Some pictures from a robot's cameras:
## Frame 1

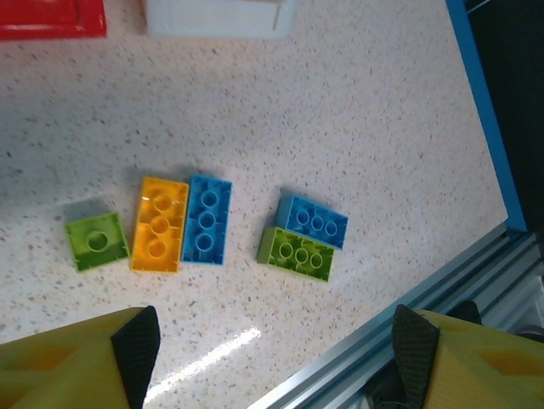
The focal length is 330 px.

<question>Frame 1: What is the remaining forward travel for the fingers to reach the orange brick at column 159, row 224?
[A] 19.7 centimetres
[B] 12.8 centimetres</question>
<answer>[B]</answer>
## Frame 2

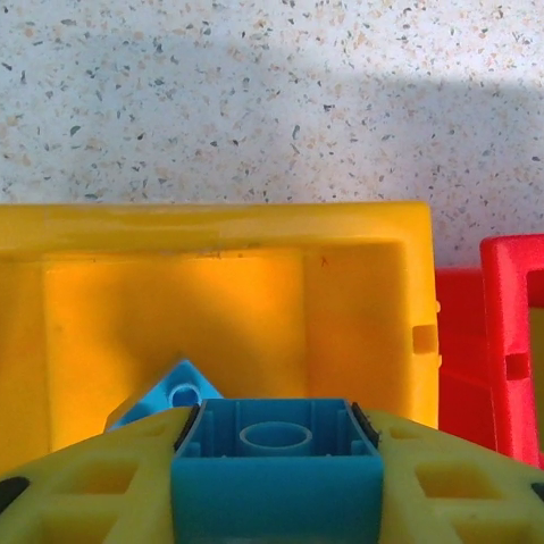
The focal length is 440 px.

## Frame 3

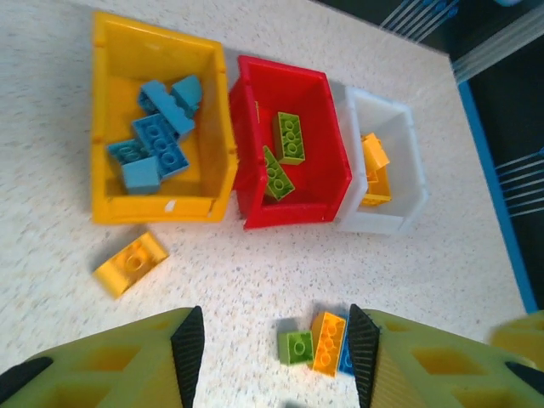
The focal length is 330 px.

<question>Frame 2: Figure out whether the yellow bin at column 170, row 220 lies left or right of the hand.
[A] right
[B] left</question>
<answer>[B]</answer>
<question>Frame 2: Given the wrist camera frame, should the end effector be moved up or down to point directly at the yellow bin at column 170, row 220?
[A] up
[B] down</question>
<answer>[A]</answer>
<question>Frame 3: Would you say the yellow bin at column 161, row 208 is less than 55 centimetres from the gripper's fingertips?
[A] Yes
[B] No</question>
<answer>[A]</answer>
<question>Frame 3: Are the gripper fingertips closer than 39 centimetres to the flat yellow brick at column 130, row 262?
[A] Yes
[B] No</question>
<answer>[A]</answer>
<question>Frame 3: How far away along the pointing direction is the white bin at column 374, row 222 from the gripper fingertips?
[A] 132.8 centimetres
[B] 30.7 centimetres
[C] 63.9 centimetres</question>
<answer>[B]</answer>
